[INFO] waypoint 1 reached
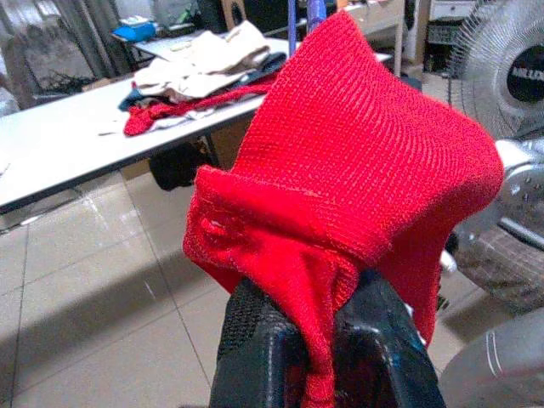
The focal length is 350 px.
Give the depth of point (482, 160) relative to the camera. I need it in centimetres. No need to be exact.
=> 8 cm.
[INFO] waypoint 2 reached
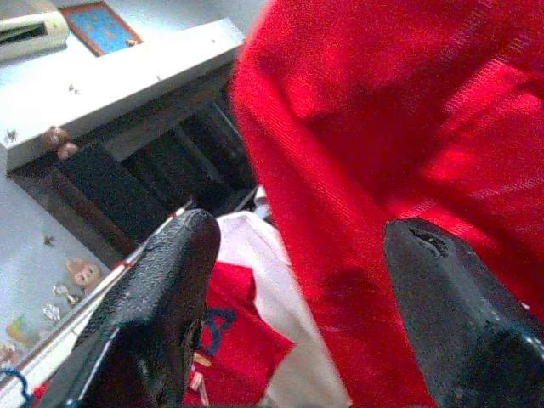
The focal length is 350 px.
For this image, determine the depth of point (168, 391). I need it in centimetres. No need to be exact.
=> 7 cm.
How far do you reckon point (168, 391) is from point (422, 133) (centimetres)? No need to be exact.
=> 11 cm.
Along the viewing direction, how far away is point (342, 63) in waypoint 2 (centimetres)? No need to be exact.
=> 11 cm.
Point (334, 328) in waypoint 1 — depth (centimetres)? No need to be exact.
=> 6 cm.
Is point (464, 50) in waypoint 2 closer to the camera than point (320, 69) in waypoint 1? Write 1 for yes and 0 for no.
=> 0
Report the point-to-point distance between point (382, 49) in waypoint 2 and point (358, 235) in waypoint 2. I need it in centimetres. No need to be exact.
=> 6 cm.
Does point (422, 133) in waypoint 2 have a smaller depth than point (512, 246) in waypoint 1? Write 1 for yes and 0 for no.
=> 1
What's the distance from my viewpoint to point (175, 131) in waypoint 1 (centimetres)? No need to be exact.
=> 77 cm.
